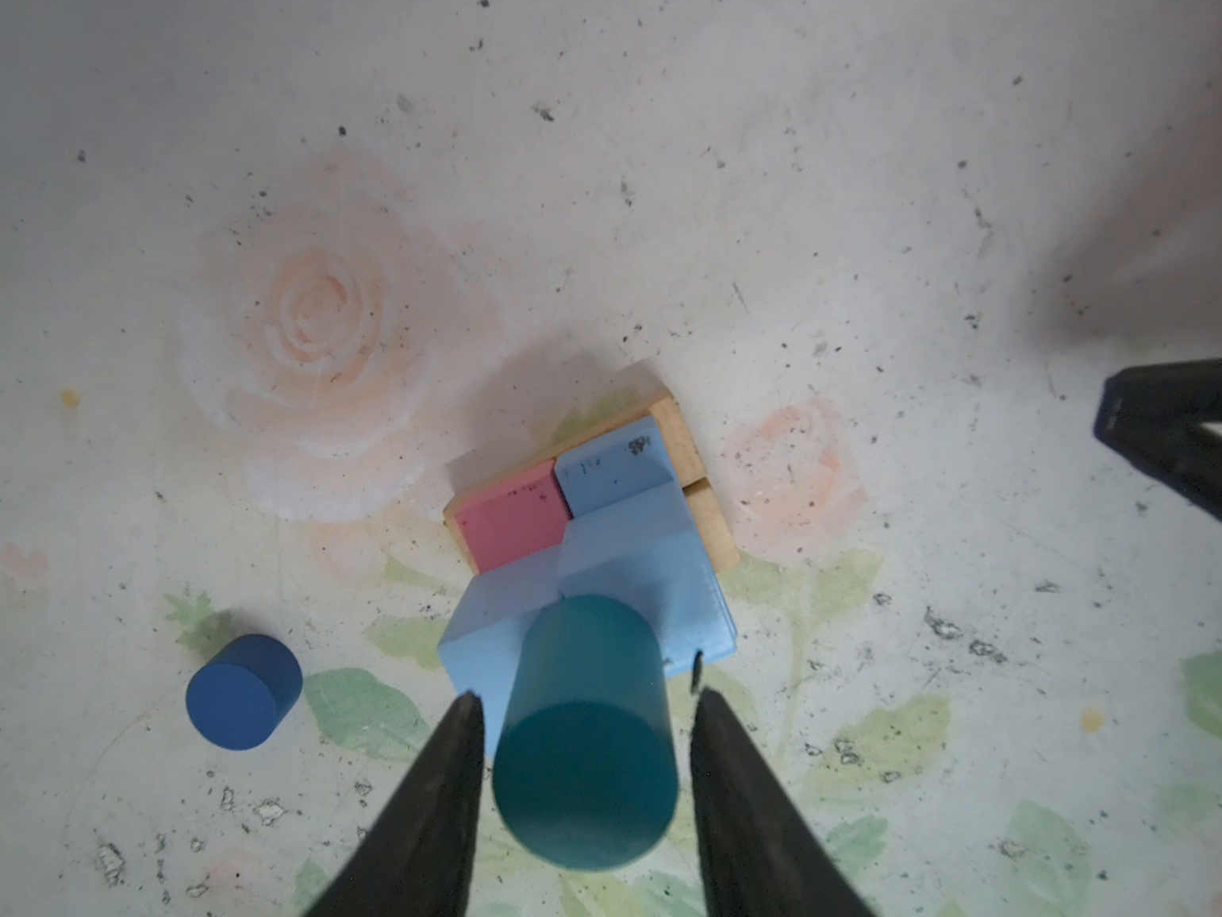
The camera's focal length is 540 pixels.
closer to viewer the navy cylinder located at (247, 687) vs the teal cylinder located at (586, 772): teal cylinder
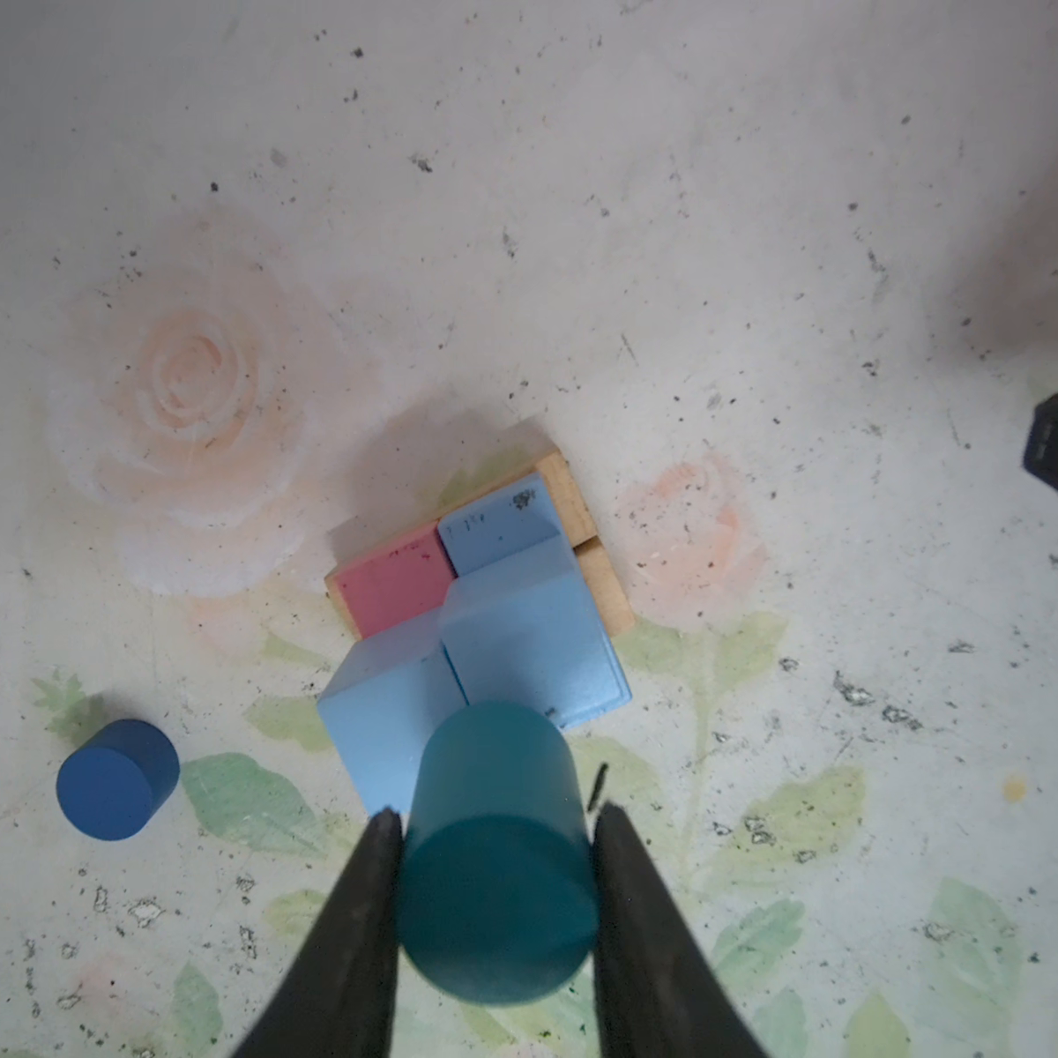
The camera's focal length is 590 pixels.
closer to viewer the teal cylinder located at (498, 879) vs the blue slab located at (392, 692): teal cylinder
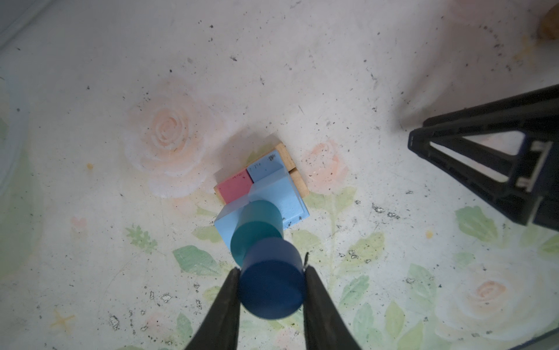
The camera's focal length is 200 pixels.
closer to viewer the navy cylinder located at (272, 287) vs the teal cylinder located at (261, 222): navy cylinder
